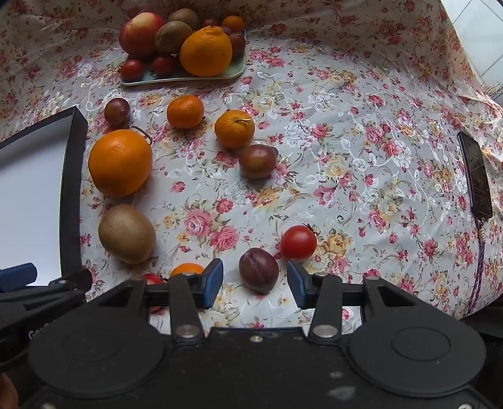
Q: Which way would a fan aimed from the large orange @ column 120, row 163 at the plum push the air, left or right as seen by the camera?
A: right
Q: If this photo were flipped top-to-bottom, would the kiwi appear to the left or right of the plum?
A: left
Q: Is the large orange @ column 120, row 163 lost if only the right half of the frame is kept?
A: yes
Q: Which half of the frame is the worse place to drop a tool that must not touch the kiwi, right or left?
A: left
